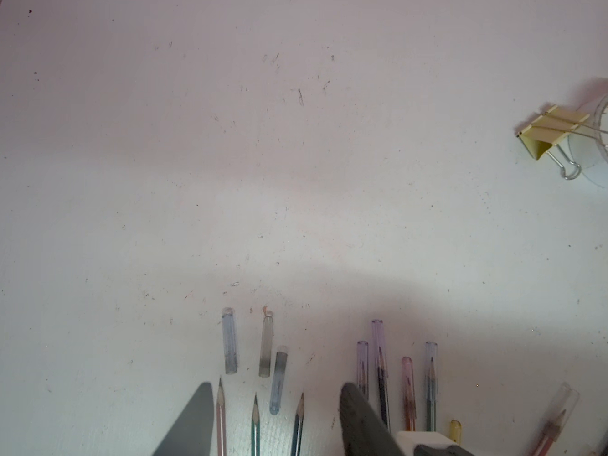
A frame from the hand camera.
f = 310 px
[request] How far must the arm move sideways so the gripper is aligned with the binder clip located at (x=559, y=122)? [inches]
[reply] Right 11.0 inches
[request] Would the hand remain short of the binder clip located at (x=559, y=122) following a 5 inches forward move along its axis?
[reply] Yes
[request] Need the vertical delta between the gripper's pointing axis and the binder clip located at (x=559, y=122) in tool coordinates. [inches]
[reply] Up 1.6 inches
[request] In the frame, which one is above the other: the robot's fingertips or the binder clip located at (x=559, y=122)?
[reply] The binder clip located at (x=559, y=122)
